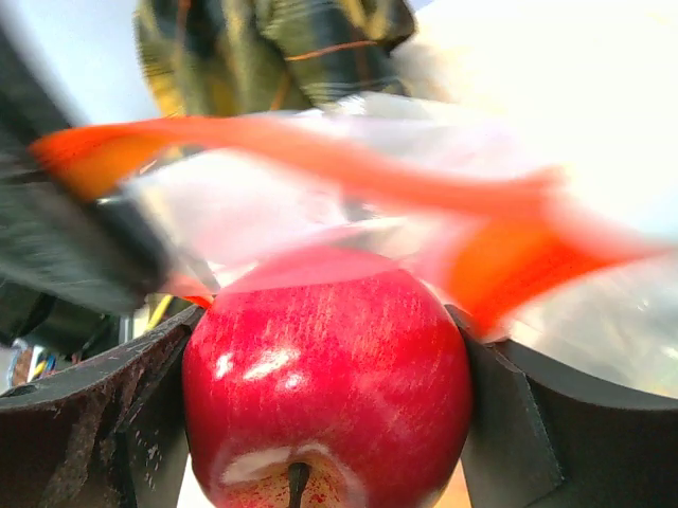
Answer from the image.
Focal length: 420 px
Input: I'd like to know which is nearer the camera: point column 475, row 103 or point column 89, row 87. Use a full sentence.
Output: Point column 475, row 103 and point column 89, row 87 differ in depth, and the closer of them is point column 475, row 103.
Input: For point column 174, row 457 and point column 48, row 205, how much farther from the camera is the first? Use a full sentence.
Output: The extra depth of point column 174, row 457 over point column 48, row 205 is 4.9 centimeters.
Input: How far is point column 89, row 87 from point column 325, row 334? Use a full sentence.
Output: A string stretched from point column 89, row 87 to point column 325, row 334 would measure 60.8 centimeters.
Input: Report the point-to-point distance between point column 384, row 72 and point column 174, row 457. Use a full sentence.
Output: The vector from point column 384, row 72 to point column 174, row 457 has a length of 24.0 centimeters.
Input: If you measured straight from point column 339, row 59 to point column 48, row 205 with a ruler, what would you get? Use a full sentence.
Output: Measured point to point, point column 339, row 59 and point column 48, row 205 are 22.2 centimeters apart.
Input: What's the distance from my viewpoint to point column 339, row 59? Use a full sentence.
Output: The range from the camera to point column 339, row 59 is 24.9 centimeters.
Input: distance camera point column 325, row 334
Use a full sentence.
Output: Point column 325, row 334 sits 8.7 centimeters from the camera.
